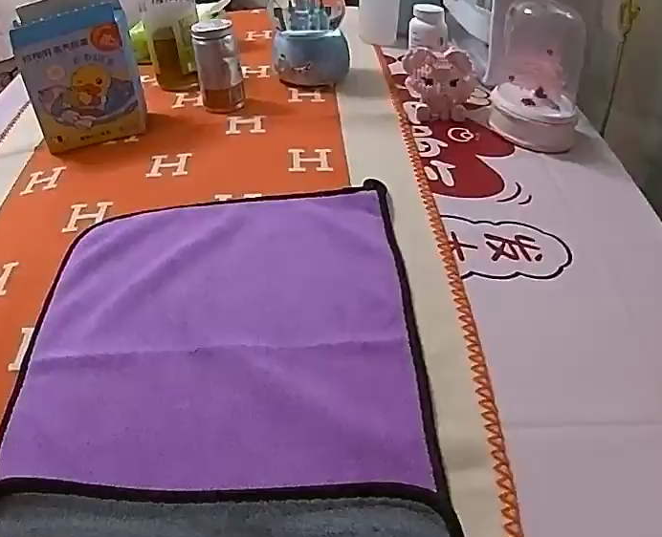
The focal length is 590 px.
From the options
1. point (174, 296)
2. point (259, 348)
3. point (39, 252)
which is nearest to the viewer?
point (259, 348)

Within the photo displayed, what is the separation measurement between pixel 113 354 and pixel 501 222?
0.362 metres

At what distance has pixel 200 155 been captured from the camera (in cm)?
62.5

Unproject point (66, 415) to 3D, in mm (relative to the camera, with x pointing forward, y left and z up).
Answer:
(360, 180, -95)

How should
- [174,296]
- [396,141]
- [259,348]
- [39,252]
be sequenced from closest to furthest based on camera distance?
[259,348], [174,296], [39,252], [396,141]

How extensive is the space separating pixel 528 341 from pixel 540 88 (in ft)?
1.176

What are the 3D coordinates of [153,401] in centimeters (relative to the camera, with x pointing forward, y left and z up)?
(36.9, 11.8, -8.7)

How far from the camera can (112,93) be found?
2.079 ft

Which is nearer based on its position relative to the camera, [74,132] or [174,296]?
[174,296]

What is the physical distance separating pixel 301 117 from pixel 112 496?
50.5cm

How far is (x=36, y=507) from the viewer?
0.959 feet

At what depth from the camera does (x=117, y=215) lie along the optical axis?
546 mm

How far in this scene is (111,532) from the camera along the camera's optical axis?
0.947 feet

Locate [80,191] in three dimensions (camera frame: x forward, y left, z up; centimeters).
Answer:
(58.8, 26.1, 9.3)

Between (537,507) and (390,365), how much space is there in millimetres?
137

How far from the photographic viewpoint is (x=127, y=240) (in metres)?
0.504

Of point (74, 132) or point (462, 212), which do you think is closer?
point (462, 212)

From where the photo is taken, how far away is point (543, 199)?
573 millimetres

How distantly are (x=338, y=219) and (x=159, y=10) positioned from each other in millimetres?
412

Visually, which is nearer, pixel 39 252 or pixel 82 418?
pixel 82 418

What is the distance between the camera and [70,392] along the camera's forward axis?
14.79 inches

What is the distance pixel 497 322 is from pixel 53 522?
342 mm

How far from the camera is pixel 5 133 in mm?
736
